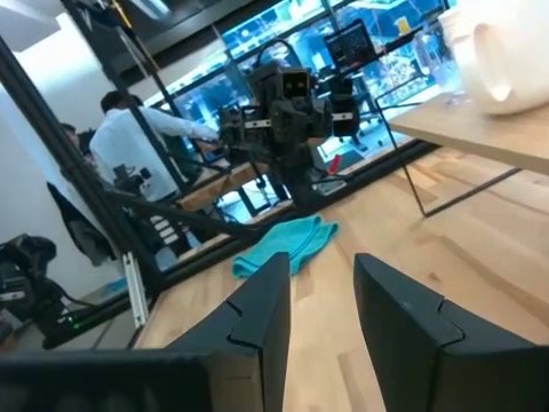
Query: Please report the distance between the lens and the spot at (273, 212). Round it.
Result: About 82 centimeters.
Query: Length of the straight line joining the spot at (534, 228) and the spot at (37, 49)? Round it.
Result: About 510 centimeters.
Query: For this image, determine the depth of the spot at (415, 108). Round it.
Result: About 47 centimeters.
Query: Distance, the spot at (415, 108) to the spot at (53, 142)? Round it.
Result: About 63 centimeters.
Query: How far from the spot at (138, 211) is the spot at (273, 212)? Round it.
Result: About 28 centimeters.
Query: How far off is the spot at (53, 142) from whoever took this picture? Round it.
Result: About 70 centimeters.
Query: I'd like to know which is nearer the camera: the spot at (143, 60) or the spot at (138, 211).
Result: The spot at (138, 211).
